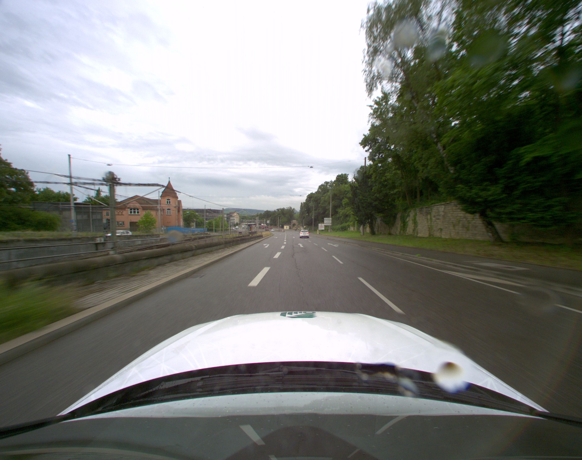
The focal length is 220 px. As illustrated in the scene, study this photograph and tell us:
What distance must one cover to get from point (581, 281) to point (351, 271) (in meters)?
5.61

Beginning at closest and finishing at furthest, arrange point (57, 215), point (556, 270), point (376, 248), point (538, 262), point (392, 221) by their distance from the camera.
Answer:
point (556, 270)
point (538, 262)
point (376, 248)
point (392, 221)
point (57, 215)

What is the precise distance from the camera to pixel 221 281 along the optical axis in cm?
634

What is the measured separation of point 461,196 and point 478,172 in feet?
7.20

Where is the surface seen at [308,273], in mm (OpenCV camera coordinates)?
(470, 1502, 7470)

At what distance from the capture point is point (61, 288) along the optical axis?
4.49m

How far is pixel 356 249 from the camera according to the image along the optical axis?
15379 mm

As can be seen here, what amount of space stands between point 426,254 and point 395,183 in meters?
14.9

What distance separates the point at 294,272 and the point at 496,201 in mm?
10477

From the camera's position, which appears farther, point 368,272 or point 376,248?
point 376,248

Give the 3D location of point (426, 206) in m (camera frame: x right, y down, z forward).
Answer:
(13.05, -2.17, 21.60)

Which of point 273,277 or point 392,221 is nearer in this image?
point 273,277

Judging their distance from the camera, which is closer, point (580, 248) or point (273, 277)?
point (273, 277)

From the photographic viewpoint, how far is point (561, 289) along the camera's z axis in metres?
5.10

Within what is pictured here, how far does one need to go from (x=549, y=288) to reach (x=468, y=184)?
8.62 m

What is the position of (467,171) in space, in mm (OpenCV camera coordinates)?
(9042, -2959, 11406)

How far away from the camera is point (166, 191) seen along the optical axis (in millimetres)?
78679

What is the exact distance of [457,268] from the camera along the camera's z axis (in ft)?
26.1

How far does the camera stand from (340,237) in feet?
102

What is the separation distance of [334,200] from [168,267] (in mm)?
60312

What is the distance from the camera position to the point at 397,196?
3413 centimetres

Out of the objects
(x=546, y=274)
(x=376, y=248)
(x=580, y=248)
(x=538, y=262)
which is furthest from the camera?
(x=376, y=248)

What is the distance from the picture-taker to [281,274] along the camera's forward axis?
24.0 feet
